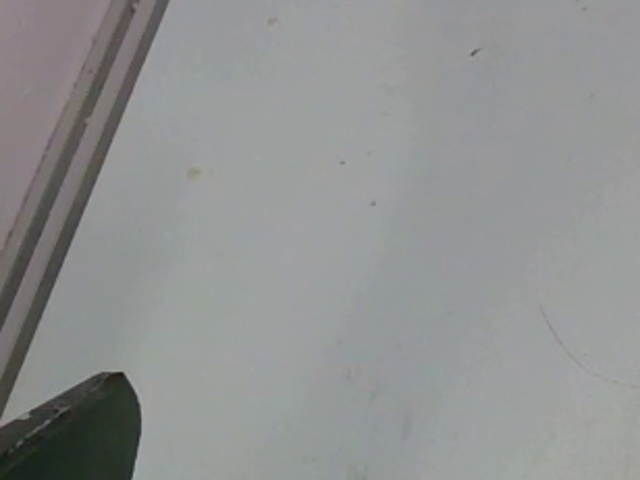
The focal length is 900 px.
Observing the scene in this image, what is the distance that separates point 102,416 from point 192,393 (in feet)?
0.884

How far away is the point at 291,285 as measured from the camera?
0.411 m

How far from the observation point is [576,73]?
0.424 meters

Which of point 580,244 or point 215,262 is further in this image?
point 215,262

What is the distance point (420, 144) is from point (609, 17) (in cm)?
11.4

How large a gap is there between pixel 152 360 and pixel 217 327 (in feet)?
0.107

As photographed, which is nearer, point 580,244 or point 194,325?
point 580,244

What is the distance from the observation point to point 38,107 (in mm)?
520

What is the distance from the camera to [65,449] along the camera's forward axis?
12.1cm

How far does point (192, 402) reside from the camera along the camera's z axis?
398 mm

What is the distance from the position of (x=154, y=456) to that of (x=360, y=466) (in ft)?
0.299

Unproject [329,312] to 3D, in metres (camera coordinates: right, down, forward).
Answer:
(0.005, 0.033, 0.401)

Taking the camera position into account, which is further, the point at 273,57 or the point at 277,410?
the point at 273,57

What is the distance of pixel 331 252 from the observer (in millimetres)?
414

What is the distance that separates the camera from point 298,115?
448 mm

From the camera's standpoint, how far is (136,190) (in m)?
0.451

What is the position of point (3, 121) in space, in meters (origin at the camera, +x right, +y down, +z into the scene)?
(-0.168, -0.062, 0.496)

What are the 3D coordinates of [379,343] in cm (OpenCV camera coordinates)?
(2.7, 4.6, 39.0)

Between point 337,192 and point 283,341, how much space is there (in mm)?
76

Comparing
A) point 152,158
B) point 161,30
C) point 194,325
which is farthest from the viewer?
point 161,30

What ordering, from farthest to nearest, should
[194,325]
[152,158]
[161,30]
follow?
[161,30] > [152,158] > [194,325]

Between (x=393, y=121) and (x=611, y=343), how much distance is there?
15.0 cm

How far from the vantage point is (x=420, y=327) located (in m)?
0.389
